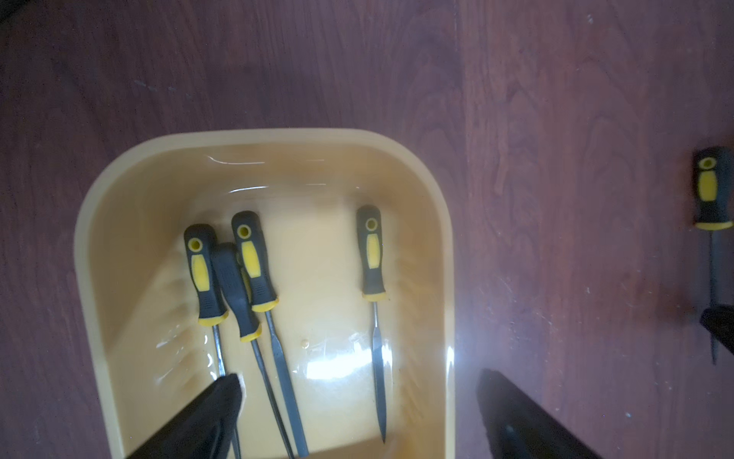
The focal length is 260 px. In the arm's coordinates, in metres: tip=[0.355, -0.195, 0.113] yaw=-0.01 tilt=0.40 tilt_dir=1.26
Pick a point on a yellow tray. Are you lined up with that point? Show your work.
Yellow tray: pixel (302, 176)
Where the gripper would land: (346, 294)
Offset right in the picture ≈ -0.029 m
Offset up in the picture ≈ 0.081 m
Picture right, in the arm's axes = (cos(yaw), sin(yaw)) = (cos(-0.01), sin(-0.01)) = (1.000, -0.010)
Picture up, in the arm's axes = (-sin(yaw), cos(yaw)) = (0.010, 1.000)
Move = offset right × picture right + offset up × picture up = -0.029 × (1.000, -0.010) + 0.081 × (0.010, 1.000) = (-0.028, 0.081) m
New position = tip + move = (0.355, -0.195) + (-0.028, 0.081) = (0.327, -0.114) m
Length of the move = √((-0.028)² + 0.081²) = 0.086 m
Lined up (within 0.02 m)? 0.086 ≥ 0.02, so no
